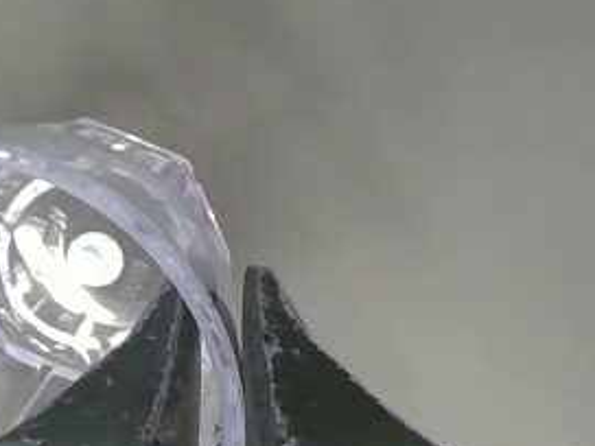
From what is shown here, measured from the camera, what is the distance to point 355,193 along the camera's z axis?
21.2 centimetres

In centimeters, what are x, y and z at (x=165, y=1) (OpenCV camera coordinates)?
(-3.3, -5.6, 21.1)

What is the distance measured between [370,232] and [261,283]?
3.19 inches

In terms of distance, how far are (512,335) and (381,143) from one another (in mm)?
56

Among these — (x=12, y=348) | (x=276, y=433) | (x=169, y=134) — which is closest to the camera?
(x=276, y=433)

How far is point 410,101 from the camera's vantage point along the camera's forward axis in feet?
0.668

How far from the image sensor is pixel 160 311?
0.118 m

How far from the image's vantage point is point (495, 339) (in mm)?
214

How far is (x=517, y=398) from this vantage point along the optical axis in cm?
21.6

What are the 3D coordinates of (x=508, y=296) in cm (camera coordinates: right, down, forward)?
(5.0, 1.7, 21.0)

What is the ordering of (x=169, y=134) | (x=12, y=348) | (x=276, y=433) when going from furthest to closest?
(x=169, y=134) → (x=12, y=348) → (x=276, y=433)

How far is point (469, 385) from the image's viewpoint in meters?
0.218

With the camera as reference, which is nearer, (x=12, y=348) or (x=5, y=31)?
(x=12, y=348)

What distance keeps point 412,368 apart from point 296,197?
0.052 m

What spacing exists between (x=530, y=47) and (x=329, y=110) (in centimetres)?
4.9

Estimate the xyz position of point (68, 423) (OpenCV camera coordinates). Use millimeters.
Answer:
(-22, 19, 82)

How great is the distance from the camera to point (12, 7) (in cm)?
22.0

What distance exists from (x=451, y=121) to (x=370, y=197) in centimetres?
2.7

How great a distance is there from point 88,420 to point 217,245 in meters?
0.138

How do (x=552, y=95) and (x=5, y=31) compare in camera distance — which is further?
(x=5, y=31)

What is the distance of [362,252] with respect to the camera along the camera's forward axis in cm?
21.5

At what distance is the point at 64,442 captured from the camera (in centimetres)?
7.7
